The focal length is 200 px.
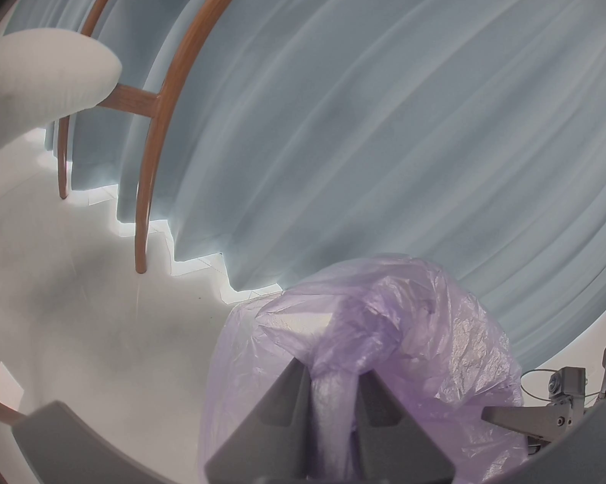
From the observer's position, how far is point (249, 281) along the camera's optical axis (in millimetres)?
504

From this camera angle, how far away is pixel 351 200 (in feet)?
1.435

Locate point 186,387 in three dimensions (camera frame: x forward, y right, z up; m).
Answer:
(0.318, -0.248, -0.293)

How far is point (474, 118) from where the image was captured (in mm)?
272

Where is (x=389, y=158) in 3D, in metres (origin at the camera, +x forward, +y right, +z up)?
(0.369, 0.175, 0.176)

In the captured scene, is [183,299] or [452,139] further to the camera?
[183,299]

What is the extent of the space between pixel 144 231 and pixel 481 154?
0.701 meters

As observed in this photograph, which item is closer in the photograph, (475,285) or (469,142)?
(469,142)

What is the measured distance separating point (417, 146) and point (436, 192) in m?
0.114

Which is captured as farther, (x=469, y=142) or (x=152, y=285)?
(x=152, y=285)

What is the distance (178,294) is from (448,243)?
70.6cm

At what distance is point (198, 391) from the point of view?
0.327 m

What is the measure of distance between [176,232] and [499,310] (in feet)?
3.423

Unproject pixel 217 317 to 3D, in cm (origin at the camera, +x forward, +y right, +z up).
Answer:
(47.2, -22.3, -19.0)

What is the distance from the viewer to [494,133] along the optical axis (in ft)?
0.863

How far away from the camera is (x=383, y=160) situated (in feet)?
1.227

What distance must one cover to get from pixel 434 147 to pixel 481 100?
0.148m

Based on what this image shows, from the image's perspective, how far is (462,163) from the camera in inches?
12.84

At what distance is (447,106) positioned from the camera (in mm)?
285

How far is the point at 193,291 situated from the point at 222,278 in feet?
0.316

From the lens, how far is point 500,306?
46.4 cm
